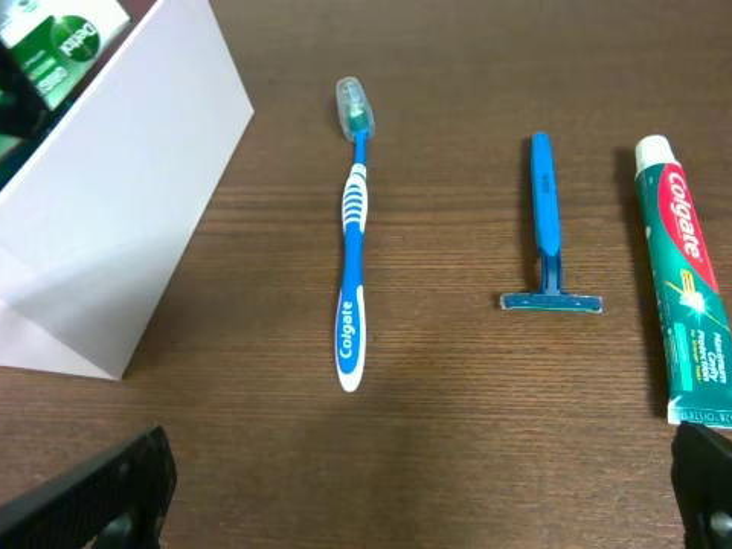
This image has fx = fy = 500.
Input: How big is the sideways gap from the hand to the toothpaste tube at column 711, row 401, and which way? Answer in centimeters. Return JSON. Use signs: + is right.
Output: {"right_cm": 11.3}
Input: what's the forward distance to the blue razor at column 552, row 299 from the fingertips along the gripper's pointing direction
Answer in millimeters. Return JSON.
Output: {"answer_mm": 121}
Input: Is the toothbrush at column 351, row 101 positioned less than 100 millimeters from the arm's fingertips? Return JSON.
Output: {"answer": false}
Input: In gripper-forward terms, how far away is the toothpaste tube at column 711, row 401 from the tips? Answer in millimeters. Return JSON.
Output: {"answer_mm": 78}
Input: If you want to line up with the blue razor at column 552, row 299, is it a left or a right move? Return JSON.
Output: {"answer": "right"}
